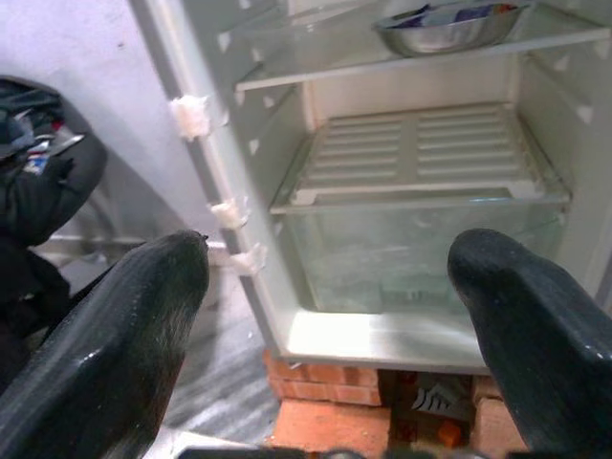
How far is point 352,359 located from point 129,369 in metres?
0.60

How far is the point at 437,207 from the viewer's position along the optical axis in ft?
1.66

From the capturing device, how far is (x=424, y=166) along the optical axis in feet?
1.75

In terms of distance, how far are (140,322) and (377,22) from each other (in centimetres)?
47.7

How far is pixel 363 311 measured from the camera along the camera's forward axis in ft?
2.22

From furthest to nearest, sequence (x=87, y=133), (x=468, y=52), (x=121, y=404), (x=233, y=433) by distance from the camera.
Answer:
1. (x=87, y=133)
2. (x=233, y=433)
3. (x=468, y=52)
4. (x=121, y=404)

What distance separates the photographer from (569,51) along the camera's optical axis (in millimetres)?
447

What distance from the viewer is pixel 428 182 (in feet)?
1.65

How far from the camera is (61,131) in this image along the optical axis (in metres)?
0.96

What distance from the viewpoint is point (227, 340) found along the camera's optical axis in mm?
1002

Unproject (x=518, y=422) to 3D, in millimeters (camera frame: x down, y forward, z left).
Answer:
(37, 75, -41)

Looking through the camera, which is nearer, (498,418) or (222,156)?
(222,156)

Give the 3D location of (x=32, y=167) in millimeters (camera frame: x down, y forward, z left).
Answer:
(-127, 783, 557)

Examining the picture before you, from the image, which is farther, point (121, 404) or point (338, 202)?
point (338, 202)

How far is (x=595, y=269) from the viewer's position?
1.330ft

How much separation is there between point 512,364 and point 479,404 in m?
0.59

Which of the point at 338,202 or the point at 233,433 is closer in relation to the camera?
the point at 338,202

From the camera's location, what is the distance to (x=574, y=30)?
367 millimetres

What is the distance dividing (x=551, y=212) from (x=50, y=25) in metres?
1.07

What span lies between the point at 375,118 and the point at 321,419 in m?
0.56

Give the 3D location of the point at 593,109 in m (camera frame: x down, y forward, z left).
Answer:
(-0.124, 0.396, -0.291)

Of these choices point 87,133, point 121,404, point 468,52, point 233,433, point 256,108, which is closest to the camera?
point 121,404

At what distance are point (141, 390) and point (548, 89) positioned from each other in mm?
605
